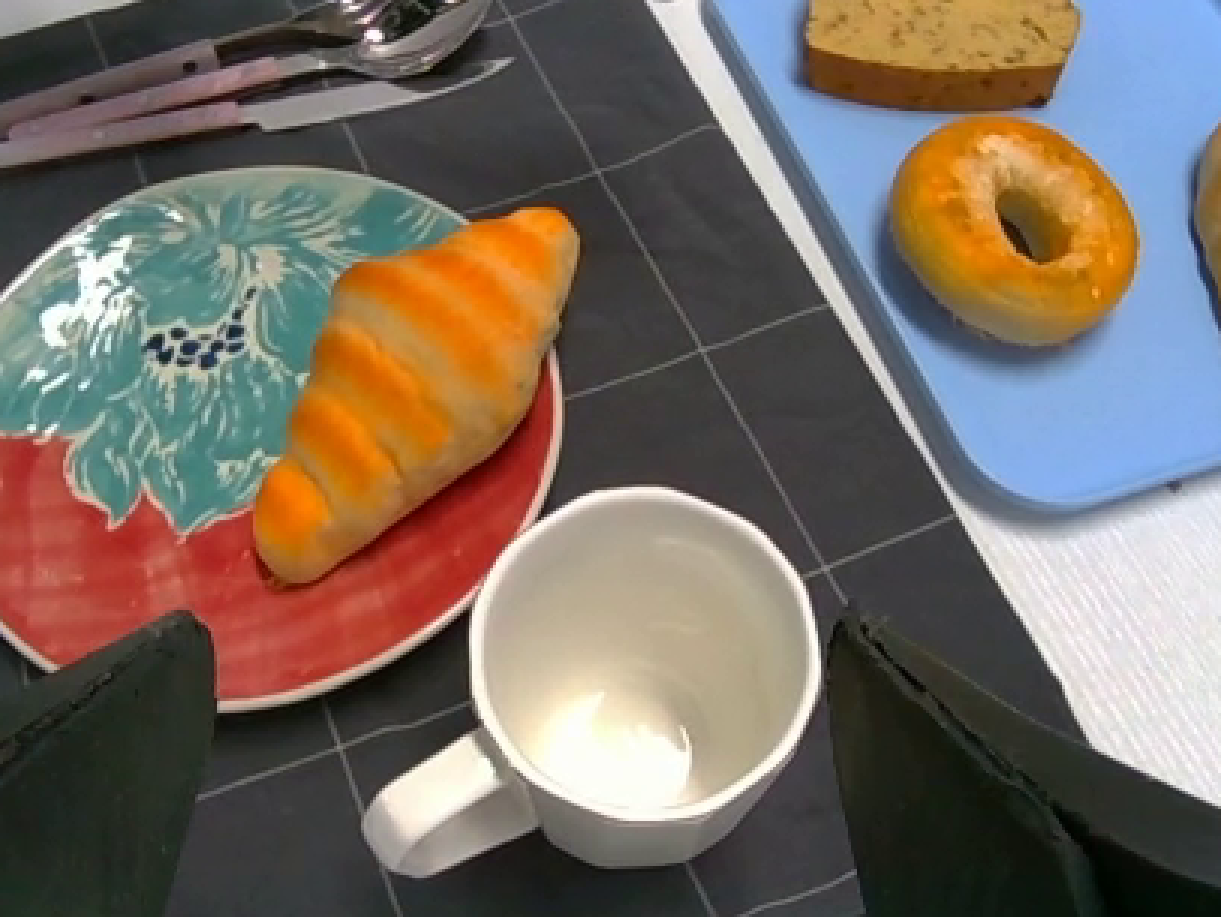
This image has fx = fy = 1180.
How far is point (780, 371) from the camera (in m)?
0.44
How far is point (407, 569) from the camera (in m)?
0.39
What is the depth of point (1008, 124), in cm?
44.3
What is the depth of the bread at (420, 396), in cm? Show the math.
Physical size ≈ 6.9 cm
Edges: (311, 356), (512, 430)
Size in pixels = √((512 − 311)² + (430 − 356)²) = 214 px
Depth = focal length × physical size ÷ size in pixels = 1180 × 6.9 ÷ 214 = 38.0 cm
